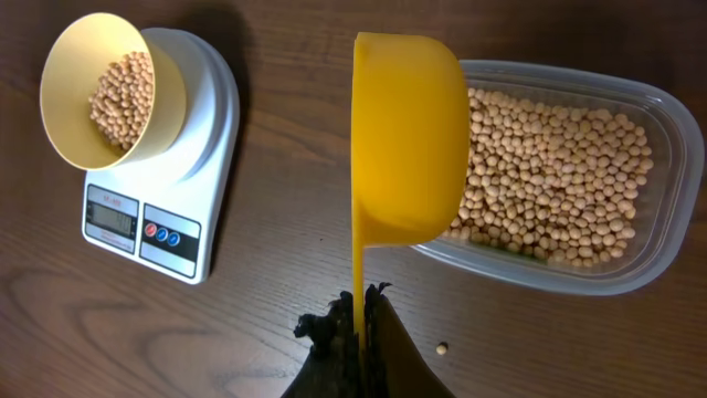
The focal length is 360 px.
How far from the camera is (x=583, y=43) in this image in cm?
25.1

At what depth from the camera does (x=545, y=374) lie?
0.852ft

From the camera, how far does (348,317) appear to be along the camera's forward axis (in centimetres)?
8.5

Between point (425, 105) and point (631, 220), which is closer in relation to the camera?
point (425, 105)

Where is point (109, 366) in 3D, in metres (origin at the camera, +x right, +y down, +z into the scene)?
(-0.256, 0.180, 0.378)

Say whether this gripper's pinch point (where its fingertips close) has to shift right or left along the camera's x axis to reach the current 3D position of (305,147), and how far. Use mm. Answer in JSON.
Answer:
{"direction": "left", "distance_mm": 38}

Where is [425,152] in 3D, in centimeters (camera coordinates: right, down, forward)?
(1.8, -1.1, 8.4)

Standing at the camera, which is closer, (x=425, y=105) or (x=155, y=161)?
(x=425, y=105)

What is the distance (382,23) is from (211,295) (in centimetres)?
28.8

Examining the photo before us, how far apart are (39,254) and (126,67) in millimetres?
260

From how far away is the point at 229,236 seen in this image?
0.33m

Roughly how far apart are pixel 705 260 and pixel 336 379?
290 mm

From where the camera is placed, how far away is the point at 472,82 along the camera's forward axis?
21.5 cm

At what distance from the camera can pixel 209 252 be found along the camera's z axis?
0.33m

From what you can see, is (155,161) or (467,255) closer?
(467,255)

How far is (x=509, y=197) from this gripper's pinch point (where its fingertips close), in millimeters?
172

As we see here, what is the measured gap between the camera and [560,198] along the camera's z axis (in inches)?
8.87

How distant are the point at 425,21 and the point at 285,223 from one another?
0.20m

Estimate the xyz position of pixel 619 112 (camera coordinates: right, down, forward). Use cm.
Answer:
(15.1, -4.8, 19.9)

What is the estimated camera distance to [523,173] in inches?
8.98

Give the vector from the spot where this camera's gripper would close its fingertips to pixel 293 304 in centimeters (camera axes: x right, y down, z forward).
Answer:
(-5.0, 6.0, 22.2)

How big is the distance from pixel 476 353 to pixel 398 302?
0.228 ft

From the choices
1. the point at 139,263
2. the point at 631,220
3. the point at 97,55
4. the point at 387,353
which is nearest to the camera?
the point at 387,353

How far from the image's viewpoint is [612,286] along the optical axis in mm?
184

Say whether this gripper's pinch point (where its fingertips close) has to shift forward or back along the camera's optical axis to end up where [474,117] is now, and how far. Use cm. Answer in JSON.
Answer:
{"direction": "forward", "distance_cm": 12.7}

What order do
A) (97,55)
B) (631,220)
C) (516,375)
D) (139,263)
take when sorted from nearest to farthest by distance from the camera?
(631,220), (516,375), (97,55), (139,263)

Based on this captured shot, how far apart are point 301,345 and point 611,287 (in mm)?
237
